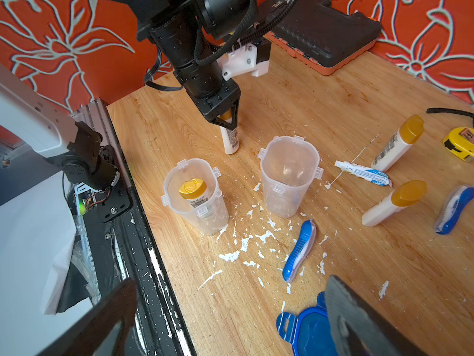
Measured in the wrist cam image, the blue lid at pixel 305,330's vertical distance from the end effector's aim line is 23.7 cm down.
Measured left/right from the fingertips, the toothbrush at pixel 307,234 sits 13.1 cm right.
The separation between the fingertips and the toothpaste tube at pixel 371,174 measures 39.2 cm.
Measured along the approach axis, the fingertips are short of the blue lid at pixel 305,330 by 10.5 cm.
